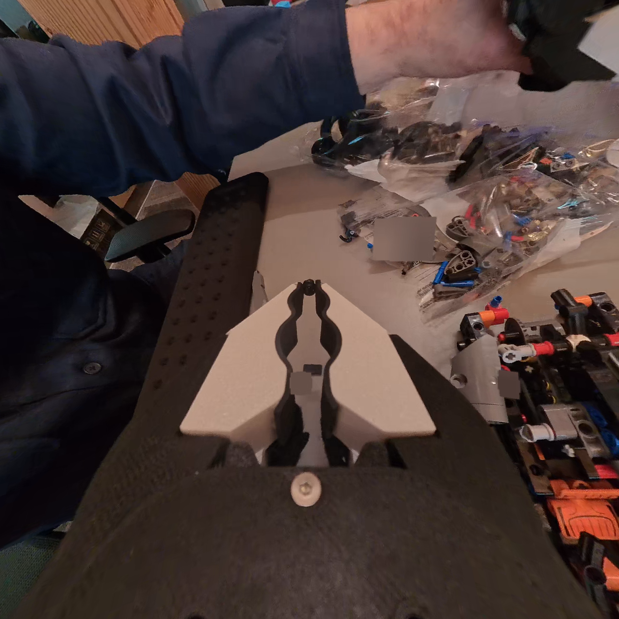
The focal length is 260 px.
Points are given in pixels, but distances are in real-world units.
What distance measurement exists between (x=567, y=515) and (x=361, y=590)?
0.157 metres

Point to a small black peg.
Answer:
[309, 287]

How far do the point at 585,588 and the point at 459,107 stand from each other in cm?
39.9

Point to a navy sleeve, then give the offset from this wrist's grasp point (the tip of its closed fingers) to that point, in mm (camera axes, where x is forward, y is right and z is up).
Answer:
(151,110), offset (134, -175, 204)

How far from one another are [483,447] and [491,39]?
276 mm

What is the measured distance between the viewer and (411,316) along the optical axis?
0.216m

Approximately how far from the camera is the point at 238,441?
2.46 inches

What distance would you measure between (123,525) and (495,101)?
0.445 meters

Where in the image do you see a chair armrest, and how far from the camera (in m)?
(151, 234), 0.571 m

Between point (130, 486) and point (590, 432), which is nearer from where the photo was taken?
point (130, 486)

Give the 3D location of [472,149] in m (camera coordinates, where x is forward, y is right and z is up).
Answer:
(0.252, 0.158, 0.156)

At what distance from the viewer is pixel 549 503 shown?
131mm

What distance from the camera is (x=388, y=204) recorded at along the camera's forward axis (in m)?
0.272

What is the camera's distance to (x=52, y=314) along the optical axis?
0.279 metres

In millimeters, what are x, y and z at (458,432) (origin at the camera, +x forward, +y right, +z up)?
(63, 36, -30)

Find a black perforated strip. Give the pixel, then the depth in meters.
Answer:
(214, 274), 0.282 meters

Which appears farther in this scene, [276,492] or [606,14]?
[606,14]

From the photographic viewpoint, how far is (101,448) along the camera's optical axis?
30.1 centimetres

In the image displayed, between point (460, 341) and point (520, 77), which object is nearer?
point (460, 341)

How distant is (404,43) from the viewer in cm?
21.3

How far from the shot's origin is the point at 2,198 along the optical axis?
0.259m
